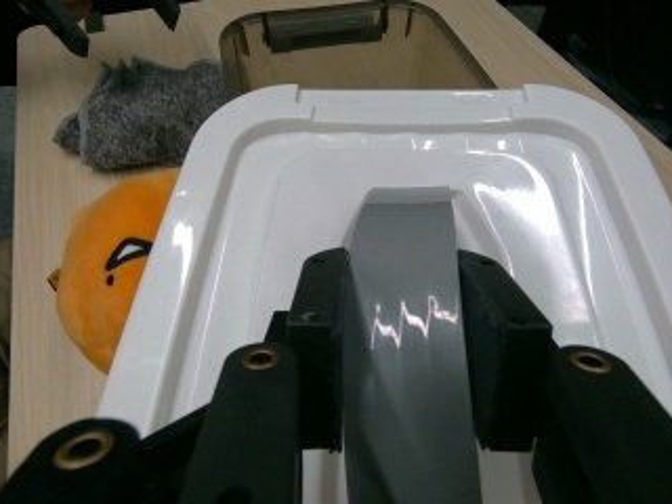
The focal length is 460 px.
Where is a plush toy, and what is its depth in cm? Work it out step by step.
Position in the image: (116, 223)
Opposite edges: (74, 341), (132, 177)
Apparent size = sqrt((132 - 74)^2 + (341 - 177)^2) = 174 px
Actual size: about 10.1 cm
Distance from the camera = focal length * actual size / apparent size = 460 * 10.1 / 174 = 26.7 cm
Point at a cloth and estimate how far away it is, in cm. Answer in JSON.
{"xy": [148, 108], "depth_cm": 39.6}
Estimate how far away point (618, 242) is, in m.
0.149
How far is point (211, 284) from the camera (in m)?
0.144
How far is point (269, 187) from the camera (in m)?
0.170
